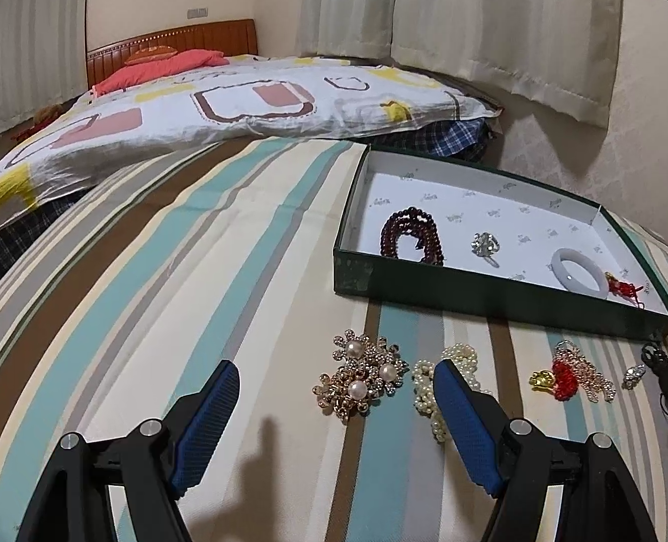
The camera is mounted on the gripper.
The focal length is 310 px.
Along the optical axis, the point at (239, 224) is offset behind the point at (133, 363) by 109 mm.
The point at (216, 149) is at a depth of 426 mm.
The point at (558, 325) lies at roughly 182 mm from the camera.
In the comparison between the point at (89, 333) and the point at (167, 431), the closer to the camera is the point at (167, 431).
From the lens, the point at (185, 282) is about 203 mm away.
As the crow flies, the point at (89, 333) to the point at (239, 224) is 154 mm.
